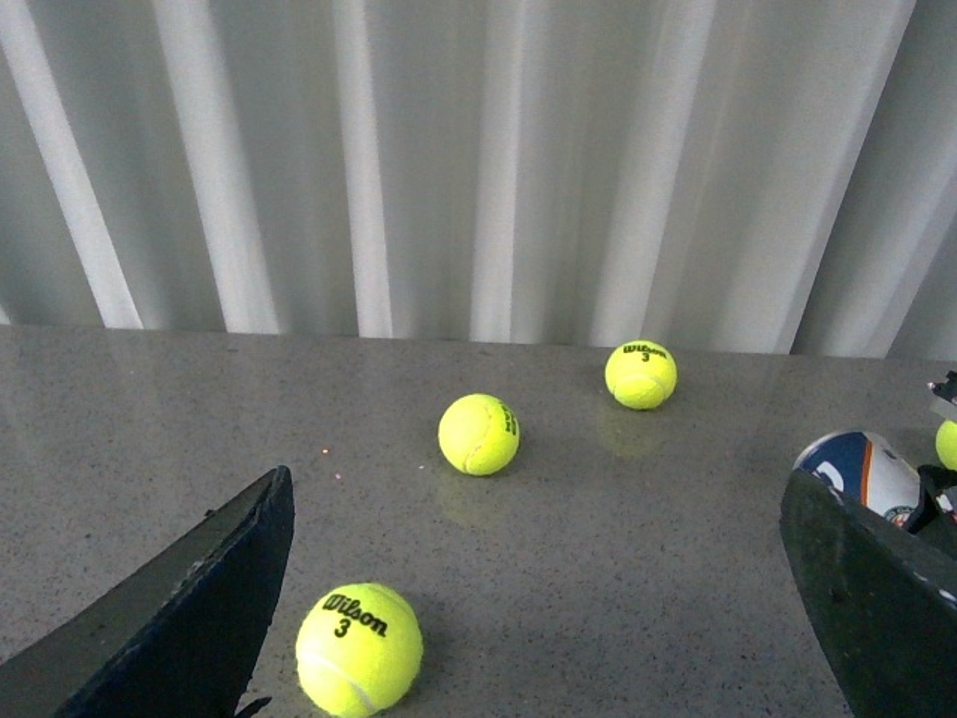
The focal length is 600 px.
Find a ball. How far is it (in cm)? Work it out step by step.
Pixel: (361, 648)
Edges: (295, 649), (423, 649)
Size in the image = 423 - 295 = 128 px
Real size ≈ 6.9 cm
Depth = focal length · real size / size in the image = 600 · 6.9 / 128 = 32.3 cm
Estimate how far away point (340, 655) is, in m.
0.304
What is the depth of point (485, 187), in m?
0.619
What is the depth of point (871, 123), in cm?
60.0
